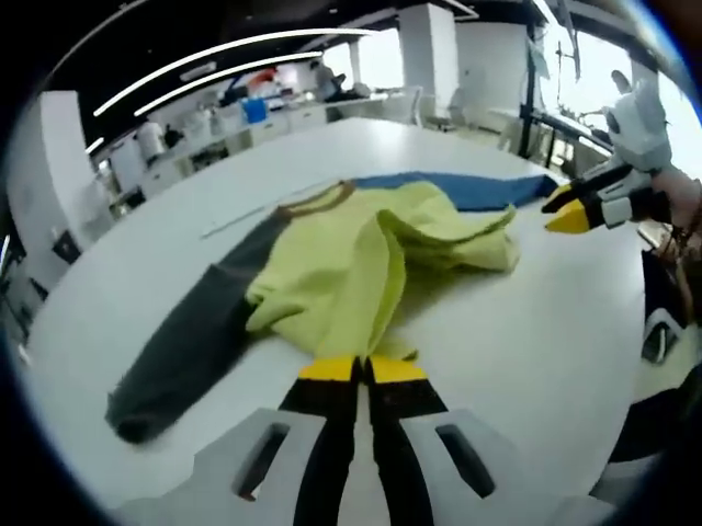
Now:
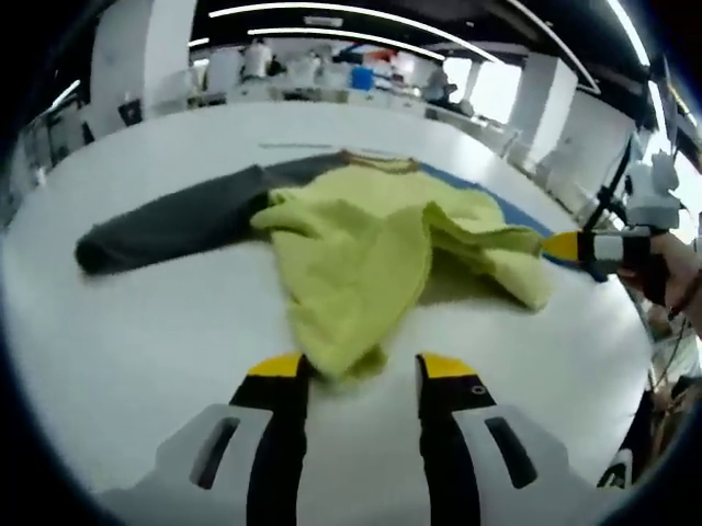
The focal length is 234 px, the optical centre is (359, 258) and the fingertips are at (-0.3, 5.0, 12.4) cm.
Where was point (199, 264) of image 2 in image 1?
[229, 387]
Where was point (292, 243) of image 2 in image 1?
[293, 323]
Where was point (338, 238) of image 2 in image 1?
[324, 302]
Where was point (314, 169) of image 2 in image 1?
[264, 242]
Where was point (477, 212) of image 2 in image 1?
[426, 211]
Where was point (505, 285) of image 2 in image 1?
[476, 264]
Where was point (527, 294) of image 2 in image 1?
[500, 261]
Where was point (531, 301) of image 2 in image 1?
[505, 265]
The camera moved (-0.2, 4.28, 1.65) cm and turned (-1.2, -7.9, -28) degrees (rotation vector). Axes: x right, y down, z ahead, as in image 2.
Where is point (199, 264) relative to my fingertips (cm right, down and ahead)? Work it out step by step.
In image 1: (229, 387)
Lens distortion: too large to triangulate
Depth ≈ 15.1 cm
Right of the camera ≈ -12.5 cm
Down from the camera ≈ 0.5 cm
From the fingertips = (right, down, depth) − fingertips = (-12.5, 0.5, 15.1) − (-0.3, 5.0, 12.4) = (-12.2, -4.5, 2.7) cm
Between the fingers? no
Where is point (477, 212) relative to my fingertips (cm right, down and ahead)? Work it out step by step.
In image 1: (426, 211)
Lens distortion: too large to triangulate
Depth ≈ 26.1 cm
Right of the camera ≈ 14.8 cm
Down from the camera ≈ -5.8 cm
From the fingertips = (right, down, depth) − fingertips = (14.8, -5.8, 26.1) − (-0.3, 5.0, 12.4) = (15.1, -10.8, 13.7) cm
Between the fingers? no
